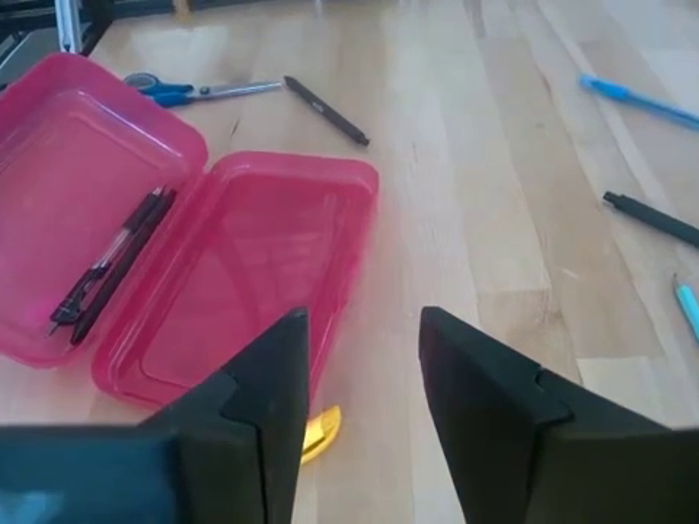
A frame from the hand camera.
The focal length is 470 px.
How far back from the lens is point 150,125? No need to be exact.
The camera is 0.38 m from point 150,125.
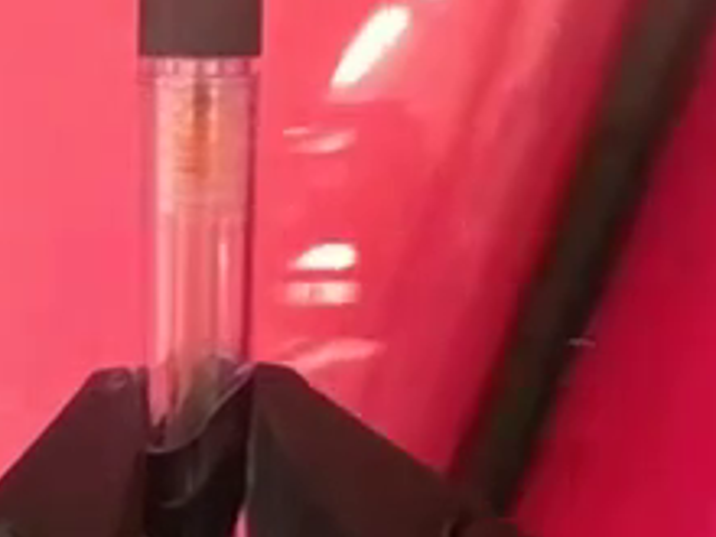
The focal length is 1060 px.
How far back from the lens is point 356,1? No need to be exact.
The camera is 0.13 m from point 356,1.
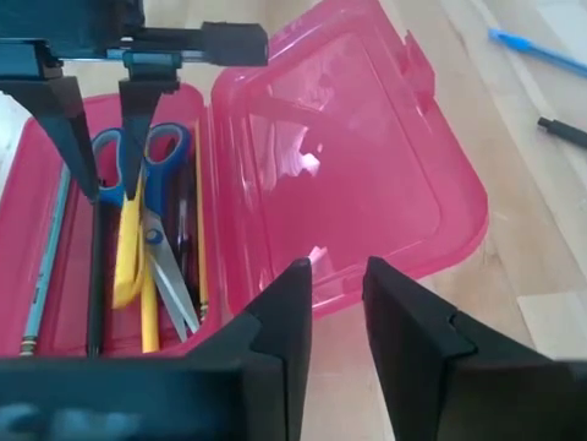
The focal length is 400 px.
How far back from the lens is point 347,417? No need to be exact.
The camera is 0.20 m from point 347,417.
